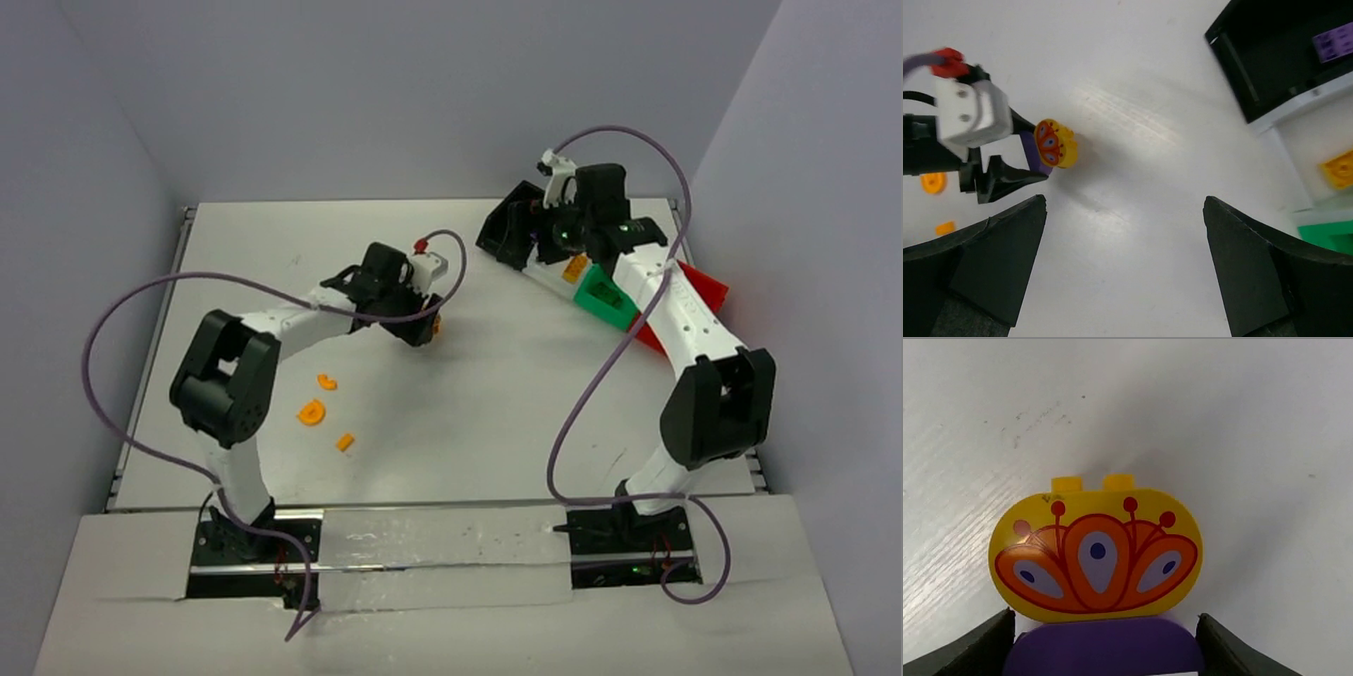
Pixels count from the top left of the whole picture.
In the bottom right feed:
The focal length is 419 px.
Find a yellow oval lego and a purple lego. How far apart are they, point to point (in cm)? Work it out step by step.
Yellow oval lego: at (1095, 555), depth ≈ 12.1 cm
Purple lego: at (1102, 651), depth ≈ 12.2 cm
Difference in the image plane ≈ 2.8 cm
Depth difference = 12.2 − 12.1 = 0.1 cm
Total distance = √(difference in the image plane² + depth difference²) = √(2.8² + 0.1²) = 2.8 cm
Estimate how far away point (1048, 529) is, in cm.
11.9
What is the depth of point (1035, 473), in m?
0.178
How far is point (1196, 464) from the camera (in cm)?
18.4
